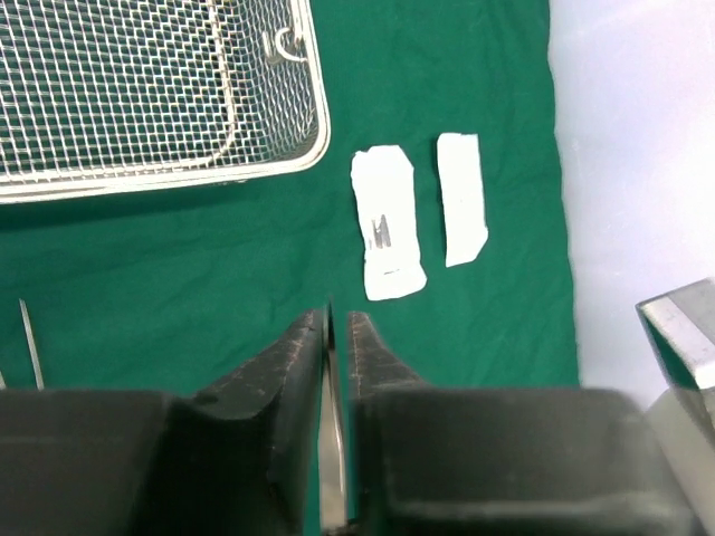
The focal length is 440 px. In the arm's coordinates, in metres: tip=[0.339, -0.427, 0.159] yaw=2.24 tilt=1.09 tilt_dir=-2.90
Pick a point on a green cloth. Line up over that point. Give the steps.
Green cloth: at (154, 290)
Spot straight below the gripper: (194, 309)
Gap right in the image ≈ -0.022 m
Gap up in the image ≈ 0.011 m
Image right, in the arm's axes = (cos(yaw), sin(yaw)) = (cos(2.24), sin(2.24)) = (-0.620, 0.784)
Image up, in the arm's axes = (-sin(yaw), cos(yaw)) = (-0.784, -0.620)
Move = gap right × image right + gap up × image up = -0.022 × (-0.620, 0.784) + 0.011 × (-0.784, -0.620) = (0.005, -0.024) m
Target = tip + move = (0.339, -0.427) + (0.005, -0.024) = (0.344, -0.451) m
Length of the move = √(0.005² + (-0.024)²) = 0.025 m
Lined up to begin with (within 0.02 m)? 0.025 ≥ 0.02, so no
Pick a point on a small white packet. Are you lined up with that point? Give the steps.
Small white packet: at (383, 183)
Spot straight below the gripper: (194, 309)
Gap right in the image ≈ 0.138 m
Gap up in the image ≈ 0.094 m
Image right, in the arm's axes = (cos(yaw), sin(yaw)) = (cos(2.24), sin(2.24)) = (-0.620, 0.784)
Image up, in the arm's axes = (-sin(yaw), cos(yaw)) = (-0.784, -0.620)
Move = gap right × image right + gap up × image up = 0.138 × (-0.620, 0.784) + 0.094 × (-0.784, -0.620) = (-0.159, 0.050) m
Target = tip + move = (0.339, -0.427) + (-0.159, 0.050) = (0.180, -0.377) m
Length of the move = √((-0.159)² + 0.050²) = 0.167 m
Lined up (within 0.02 m)? 0.167 ≥ 0.02, so no
